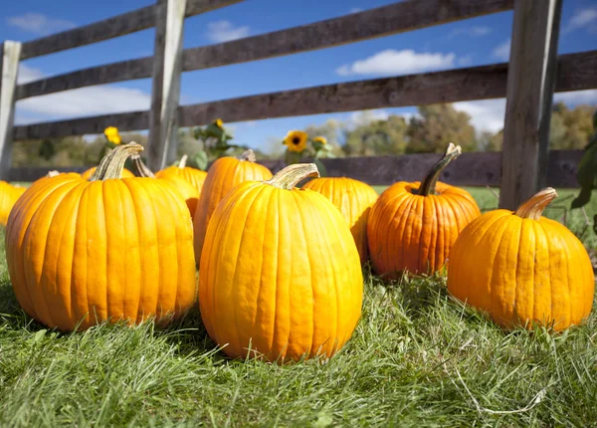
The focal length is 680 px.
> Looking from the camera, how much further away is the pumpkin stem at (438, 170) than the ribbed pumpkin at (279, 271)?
roughly 38.0 centimeters
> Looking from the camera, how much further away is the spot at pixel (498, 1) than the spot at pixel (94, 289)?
roughly 72.9 centimeters
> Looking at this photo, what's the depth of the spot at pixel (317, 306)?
roughly 102.1 centimeters
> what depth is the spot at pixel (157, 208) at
roughly 110.1 centimeters
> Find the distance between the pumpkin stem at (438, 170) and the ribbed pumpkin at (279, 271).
roughly 52.5 centimeters
